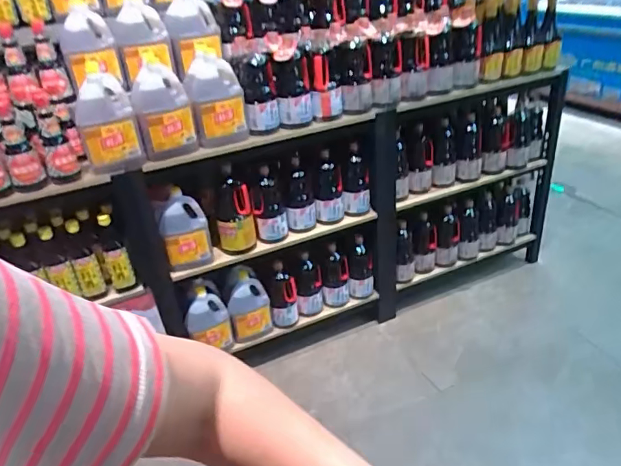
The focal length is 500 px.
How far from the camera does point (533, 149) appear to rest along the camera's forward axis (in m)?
1.82

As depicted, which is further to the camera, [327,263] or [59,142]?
[327,263]

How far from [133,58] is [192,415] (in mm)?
1263

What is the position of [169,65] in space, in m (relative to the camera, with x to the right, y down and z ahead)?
(-0.390, -0.464, 1.388)

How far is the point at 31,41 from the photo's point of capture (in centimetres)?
133.4

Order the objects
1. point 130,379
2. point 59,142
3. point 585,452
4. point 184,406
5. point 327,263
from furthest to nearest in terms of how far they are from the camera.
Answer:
point 327,263
point 585,452
point 59,142
point 184,406
point 130,379

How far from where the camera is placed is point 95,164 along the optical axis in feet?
4.28

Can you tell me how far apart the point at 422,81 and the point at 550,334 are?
98.5cm

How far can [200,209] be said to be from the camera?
1.51 meters

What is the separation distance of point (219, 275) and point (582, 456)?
118.4 cm

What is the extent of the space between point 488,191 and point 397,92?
630 millimetres

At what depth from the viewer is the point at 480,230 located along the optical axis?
1958 mm

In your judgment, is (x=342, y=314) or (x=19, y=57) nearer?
(x=19, y=57)

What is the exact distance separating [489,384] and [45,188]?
1447 millimetres

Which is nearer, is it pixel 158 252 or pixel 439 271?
pixel 158 252

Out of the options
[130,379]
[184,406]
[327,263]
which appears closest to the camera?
[130,379]

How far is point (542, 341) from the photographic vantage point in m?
1.73

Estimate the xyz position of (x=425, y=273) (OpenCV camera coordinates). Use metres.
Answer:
(0.460, 0.163, 1.988)

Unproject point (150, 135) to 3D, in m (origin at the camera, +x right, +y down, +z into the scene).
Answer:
(-0.422, -0.258, 1.321)

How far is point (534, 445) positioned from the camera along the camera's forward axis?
1.40m

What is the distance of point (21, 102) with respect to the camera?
1293mm

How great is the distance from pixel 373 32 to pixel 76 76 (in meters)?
0.85

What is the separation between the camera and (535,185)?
199.3cm
